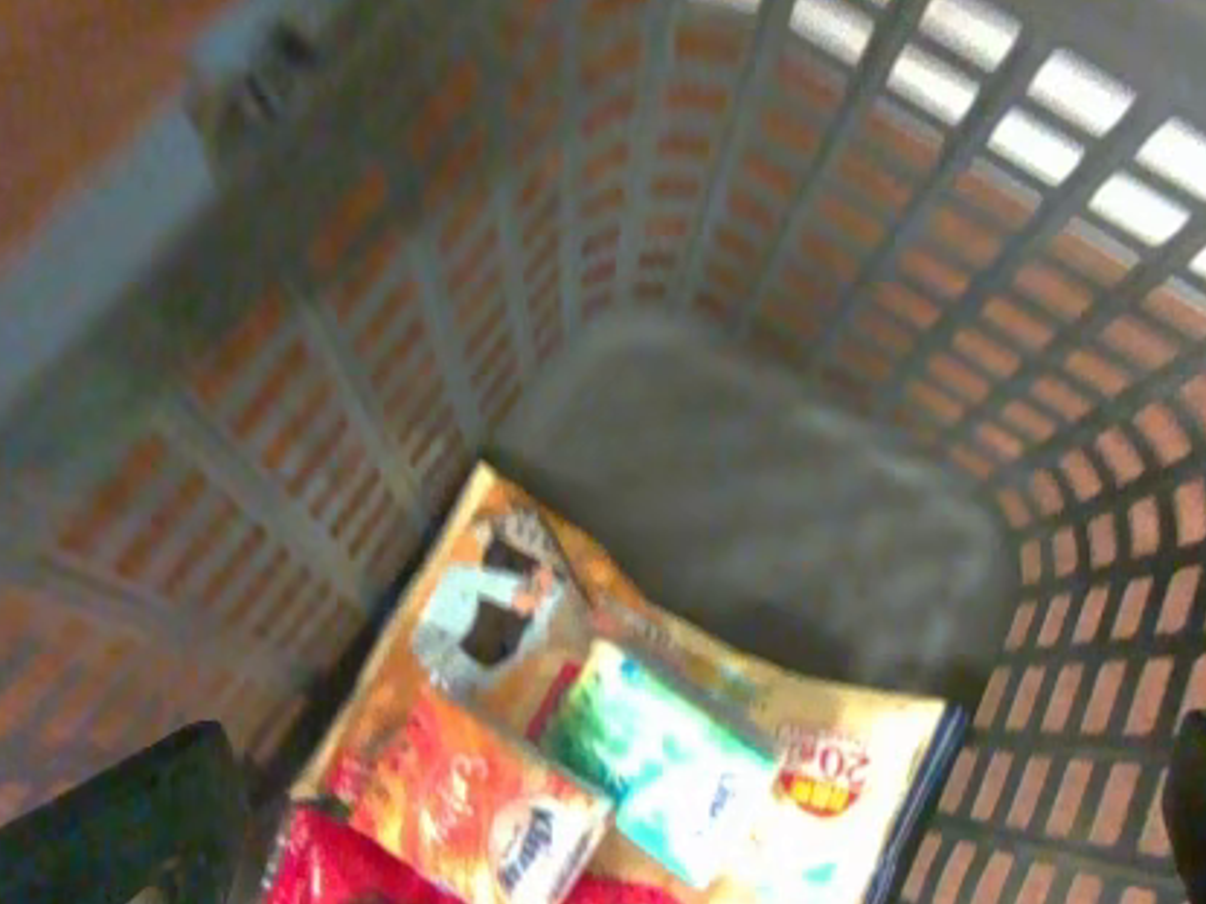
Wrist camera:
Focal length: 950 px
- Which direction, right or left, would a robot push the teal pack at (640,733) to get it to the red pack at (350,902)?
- left
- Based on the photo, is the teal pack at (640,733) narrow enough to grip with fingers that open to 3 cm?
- no
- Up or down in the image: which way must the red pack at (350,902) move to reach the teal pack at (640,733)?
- up
